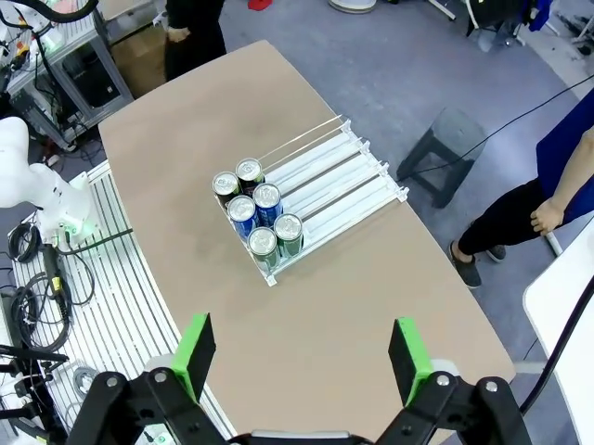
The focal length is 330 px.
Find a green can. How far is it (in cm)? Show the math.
Location: (263, 245)
Edges: (251, 252), (278, 247)
Apparent size = sqrt((278 - 251)^2 + (252 - 247)^2) = 27 px
Physical size ≈ 4.8 cm
Distance = focal length * physical size / apparent size = 330 * 4.8 / 27 = 58.7 cm
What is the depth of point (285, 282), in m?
0.705
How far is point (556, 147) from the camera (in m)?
0.766
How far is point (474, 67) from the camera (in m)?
2.094
